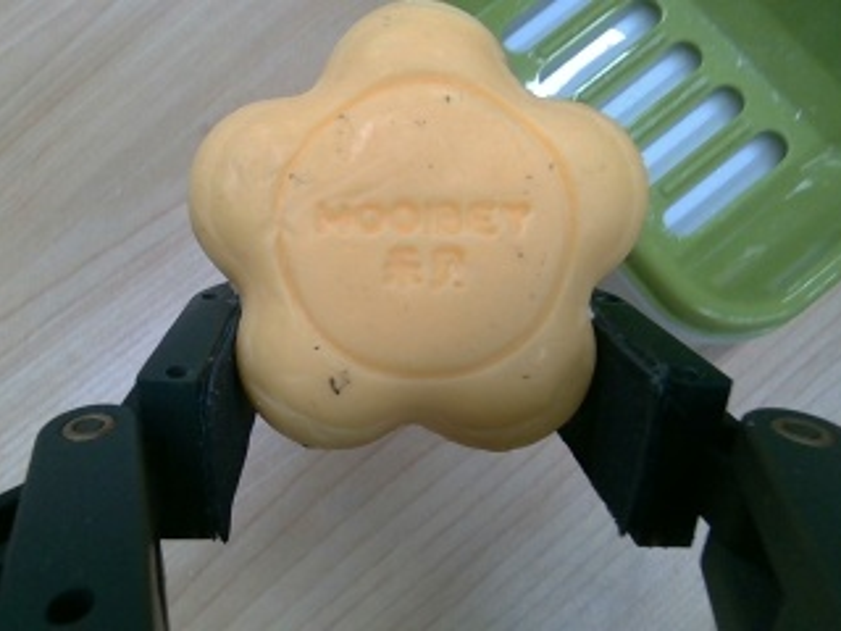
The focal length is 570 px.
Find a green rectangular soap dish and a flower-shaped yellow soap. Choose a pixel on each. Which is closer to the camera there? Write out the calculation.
Green rectangular soap dish: pixel (747, 85), depth ≈ 15.5 cm
Flower-shaped yellow soap: pixel (419, 201), depth ≈ 6.2 cm
Comparison: 6.2 < 15.5
Closer: flower-shaped yellow soap
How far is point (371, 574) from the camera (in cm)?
15.8
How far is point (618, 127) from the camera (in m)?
0.07
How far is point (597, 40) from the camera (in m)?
0.16
